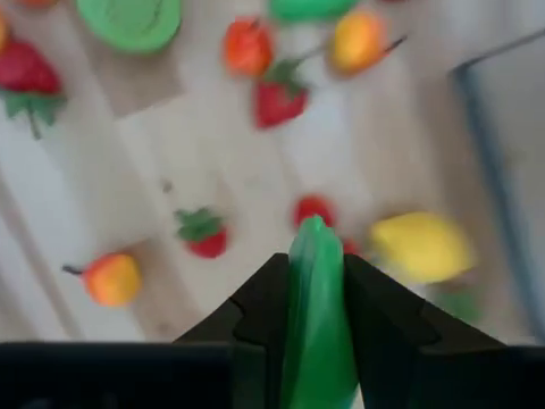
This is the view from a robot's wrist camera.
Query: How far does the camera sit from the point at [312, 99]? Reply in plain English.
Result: 23.0 centimetres from the camera.
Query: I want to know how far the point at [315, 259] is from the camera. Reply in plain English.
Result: Looks like 8.9 centimetres.
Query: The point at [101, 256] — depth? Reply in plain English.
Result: Roughly 23.3 centimetres from the viewpoint.
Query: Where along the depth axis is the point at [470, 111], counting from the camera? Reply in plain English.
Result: Its depth is about 23.9 centimetres.
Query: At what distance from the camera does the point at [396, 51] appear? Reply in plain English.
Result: It's about 22.9 centimetres away.
